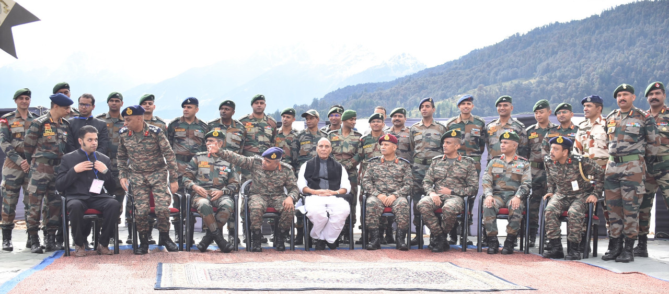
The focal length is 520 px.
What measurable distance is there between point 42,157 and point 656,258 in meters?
6.27

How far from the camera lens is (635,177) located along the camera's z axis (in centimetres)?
498

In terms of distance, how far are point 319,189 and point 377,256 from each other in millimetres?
1144

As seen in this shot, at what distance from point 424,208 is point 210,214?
7.39ft

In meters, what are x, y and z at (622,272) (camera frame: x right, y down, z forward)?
(2.37, 1.04, 4.25)

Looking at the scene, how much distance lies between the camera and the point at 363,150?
651cm

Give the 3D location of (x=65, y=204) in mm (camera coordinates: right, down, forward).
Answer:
(-2520, 543, 4836)

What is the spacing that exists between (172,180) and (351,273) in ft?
7.44

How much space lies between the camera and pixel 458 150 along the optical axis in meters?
6.34

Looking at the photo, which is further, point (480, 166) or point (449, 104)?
point (449, 104)

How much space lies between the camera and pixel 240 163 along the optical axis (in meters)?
5.65

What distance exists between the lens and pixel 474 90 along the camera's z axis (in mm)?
78688

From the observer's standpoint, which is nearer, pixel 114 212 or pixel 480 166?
pixel 114 212

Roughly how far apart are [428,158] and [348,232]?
1.35 metres

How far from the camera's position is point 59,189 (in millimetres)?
4883

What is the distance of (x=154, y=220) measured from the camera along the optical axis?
17.6ft

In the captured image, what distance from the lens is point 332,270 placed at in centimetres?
423

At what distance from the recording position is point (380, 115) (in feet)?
21.4

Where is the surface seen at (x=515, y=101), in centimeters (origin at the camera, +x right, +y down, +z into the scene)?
(2579, -648, 7362)

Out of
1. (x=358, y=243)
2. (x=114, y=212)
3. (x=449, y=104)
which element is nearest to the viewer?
(x=114, y=212)

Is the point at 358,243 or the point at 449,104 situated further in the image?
the point at 449,104

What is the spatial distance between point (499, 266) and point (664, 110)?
8.42 feet

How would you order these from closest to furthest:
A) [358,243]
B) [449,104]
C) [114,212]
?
[114,212]
[358,243]
[449,104]
